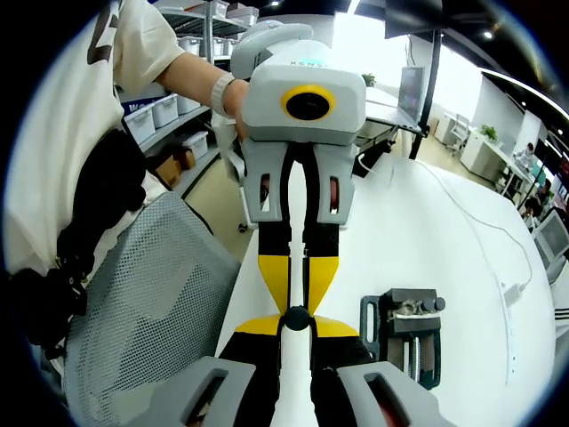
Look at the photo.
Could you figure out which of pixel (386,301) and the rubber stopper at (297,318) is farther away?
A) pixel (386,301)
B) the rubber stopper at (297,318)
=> A
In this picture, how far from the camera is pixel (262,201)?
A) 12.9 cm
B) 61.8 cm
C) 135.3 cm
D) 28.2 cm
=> A
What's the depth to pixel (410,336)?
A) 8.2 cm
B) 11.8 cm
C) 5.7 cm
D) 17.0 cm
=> D
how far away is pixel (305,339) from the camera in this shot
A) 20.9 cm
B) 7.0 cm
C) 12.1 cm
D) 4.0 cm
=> A
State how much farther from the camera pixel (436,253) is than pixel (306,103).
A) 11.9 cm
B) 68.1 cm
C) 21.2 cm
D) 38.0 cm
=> C
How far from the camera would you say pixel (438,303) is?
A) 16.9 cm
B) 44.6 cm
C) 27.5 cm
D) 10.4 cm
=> A
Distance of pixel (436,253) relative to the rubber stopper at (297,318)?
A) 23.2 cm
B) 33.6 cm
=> B
